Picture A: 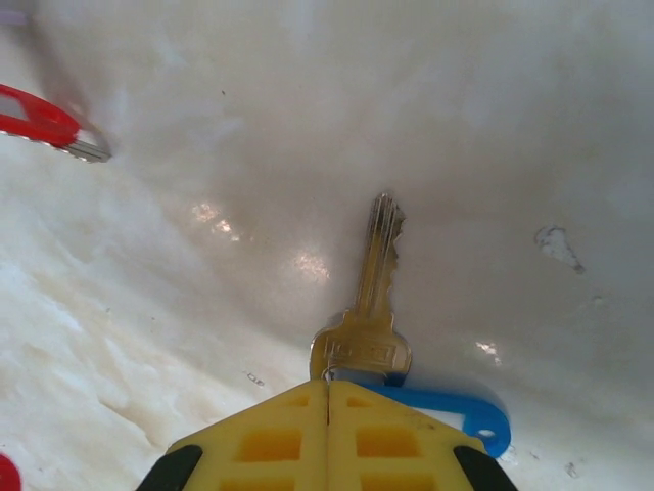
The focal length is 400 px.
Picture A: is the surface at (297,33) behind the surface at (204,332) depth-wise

No.

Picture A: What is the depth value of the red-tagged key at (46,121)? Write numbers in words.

Ninety-six millimetres.

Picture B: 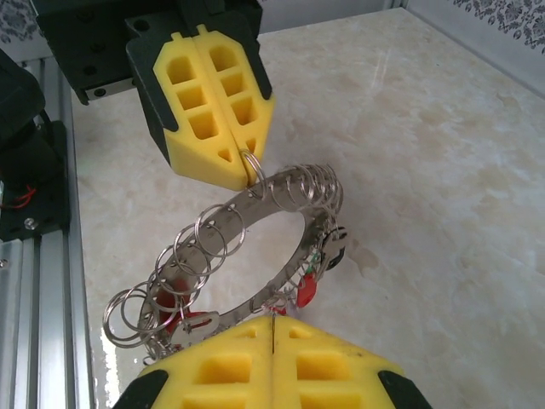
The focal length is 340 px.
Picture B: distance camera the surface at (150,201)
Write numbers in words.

Four hundred three millimetres.

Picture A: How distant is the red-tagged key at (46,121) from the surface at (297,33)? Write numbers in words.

Sixty-five millimetres.

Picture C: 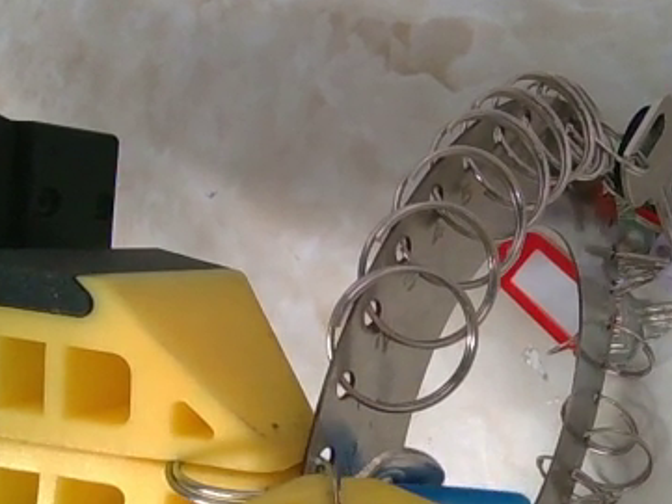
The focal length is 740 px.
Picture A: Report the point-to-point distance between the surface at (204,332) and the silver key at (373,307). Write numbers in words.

Fifty millimetres.

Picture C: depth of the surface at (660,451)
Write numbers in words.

Two hundred sixteen millimetres.

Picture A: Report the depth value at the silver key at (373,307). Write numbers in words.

Ninety-eight millimetres.

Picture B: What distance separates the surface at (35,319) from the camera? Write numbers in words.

Three hundred seventeen millimetres.

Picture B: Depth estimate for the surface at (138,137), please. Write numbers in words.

Four hundred seventy-four millimetres.

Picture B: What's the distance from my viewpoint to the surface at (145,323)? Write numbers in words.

One hundred fifty-four millimetres.

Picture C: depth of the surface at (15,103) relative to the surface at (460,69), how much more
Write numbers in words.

Two hundred nine millimetres.

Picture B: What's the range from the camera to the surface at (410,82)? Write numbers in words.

Five hundred sixty-three millimetres.

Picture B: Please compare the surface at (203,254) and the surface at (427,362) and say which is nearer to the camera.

The surface at (203,254).

